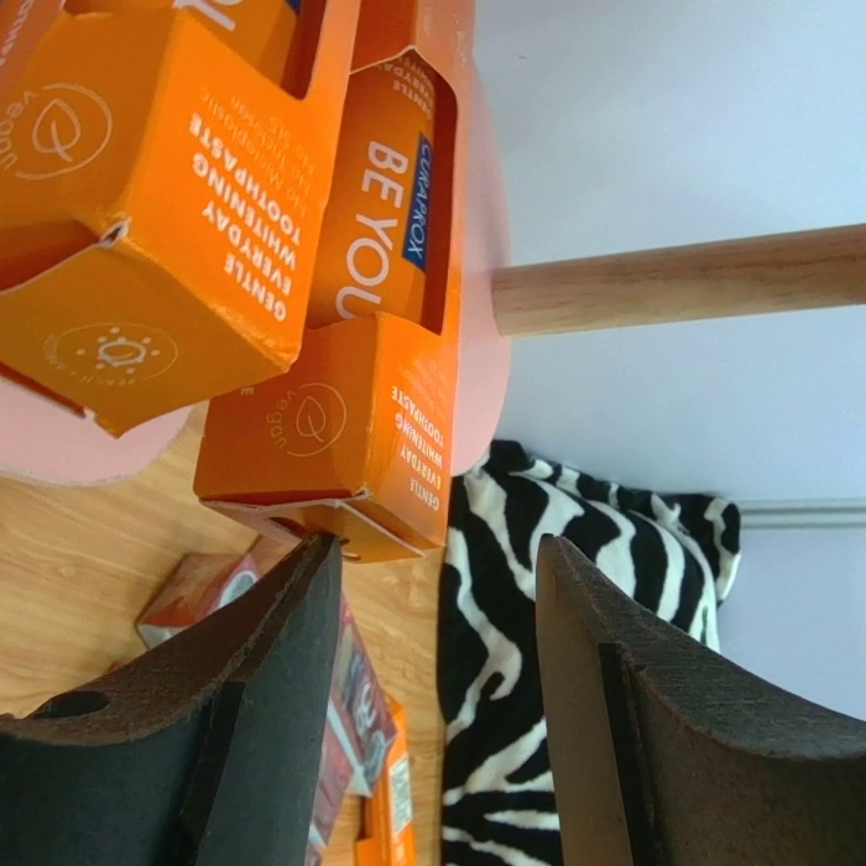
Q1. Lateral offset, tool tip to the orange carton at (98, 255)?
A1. 3.7 centimeters left

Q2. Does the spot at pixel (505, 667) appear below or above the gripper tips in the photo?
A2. below

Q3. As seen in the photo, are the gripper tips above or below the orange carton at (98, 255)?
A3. below

